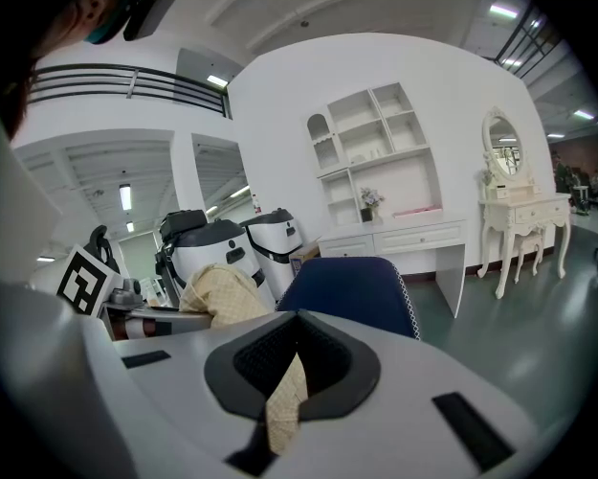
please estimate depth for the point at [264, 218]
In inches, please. 48.9 in
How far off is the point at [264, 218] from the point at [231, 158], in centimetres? 226.3 cm
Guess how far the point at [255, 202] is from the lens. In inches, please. 52.7 in
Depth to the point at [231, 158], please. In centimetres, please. 256.7 cm
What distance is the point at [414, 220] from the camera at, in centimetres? 79.1 cm
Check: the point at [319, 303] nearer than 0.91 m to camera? yes
